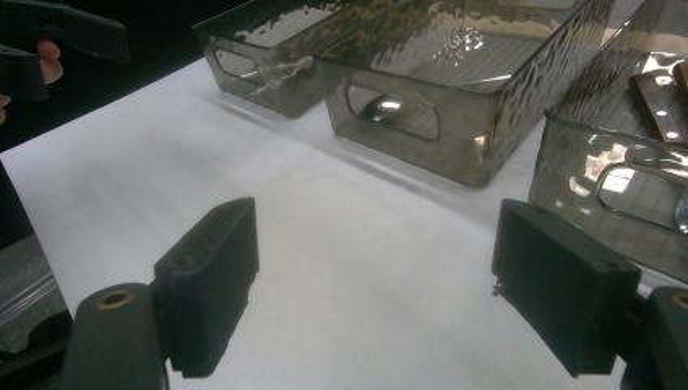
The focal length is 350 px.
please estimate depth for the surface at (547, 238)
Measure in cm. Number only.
7
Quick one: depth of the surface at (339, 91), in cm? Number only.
28
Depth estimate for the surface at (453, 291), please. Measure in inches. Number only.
8
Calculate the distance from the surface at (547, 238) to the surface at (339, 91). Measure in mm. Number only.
234
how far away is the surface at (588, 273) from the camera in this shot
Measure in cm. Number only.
6
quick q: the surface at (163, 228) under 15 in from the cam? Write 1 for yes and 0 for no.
1
